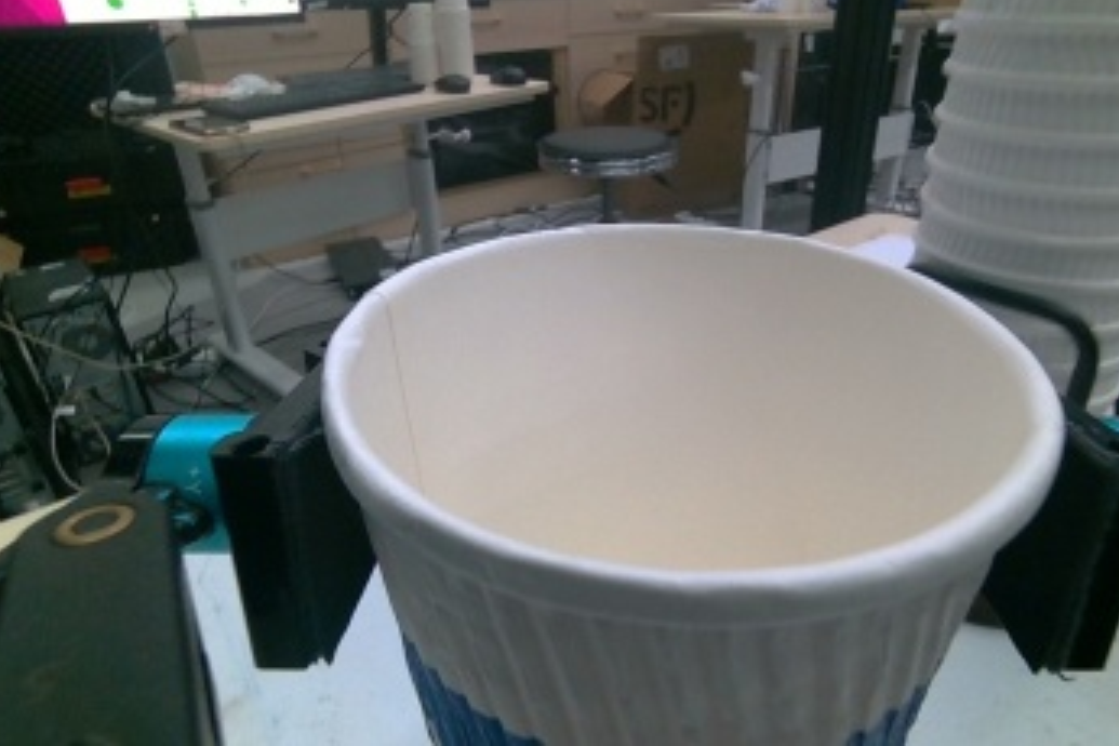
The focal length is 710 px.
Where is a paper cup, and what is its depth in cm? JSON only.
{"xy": [689, 523], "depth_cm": 11.0}
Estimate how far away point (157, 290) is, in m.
2.299
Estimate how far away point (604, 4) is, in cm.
275.5
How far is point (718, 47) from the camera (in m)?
2.549
